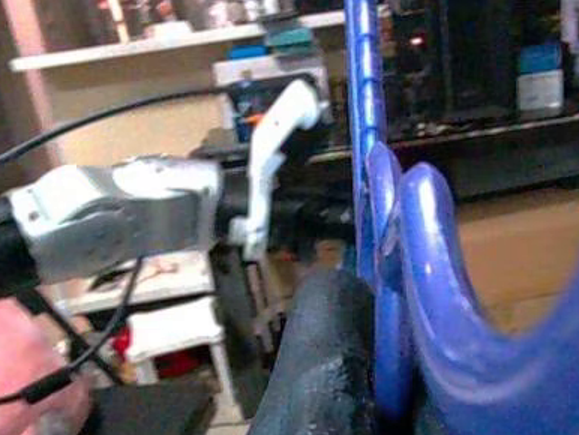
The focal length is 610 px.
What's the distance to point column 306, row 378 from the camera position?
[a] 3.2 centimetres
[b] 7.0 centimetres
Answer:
[b]
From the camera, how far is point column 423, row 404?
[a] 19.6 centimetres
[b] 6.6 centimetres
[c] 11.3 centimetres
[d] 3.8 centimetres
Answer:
[b]
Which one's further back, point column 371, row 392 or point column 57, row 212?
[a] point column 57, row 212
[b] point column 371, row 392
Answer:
[a]
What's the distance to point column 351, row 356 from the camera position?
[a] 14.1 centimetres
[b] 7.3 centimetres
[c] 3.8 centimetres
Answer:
[b]
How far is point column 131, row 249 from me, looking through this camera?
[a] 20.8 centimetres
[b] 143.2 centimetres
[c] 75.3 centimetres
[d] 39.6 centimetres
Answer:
[d]
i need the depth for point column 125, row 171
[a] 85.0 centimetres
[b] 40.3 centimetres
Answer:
[b]
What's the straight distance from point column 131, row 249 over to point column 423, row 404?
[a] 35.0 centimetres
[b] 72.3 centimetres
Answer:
[a]
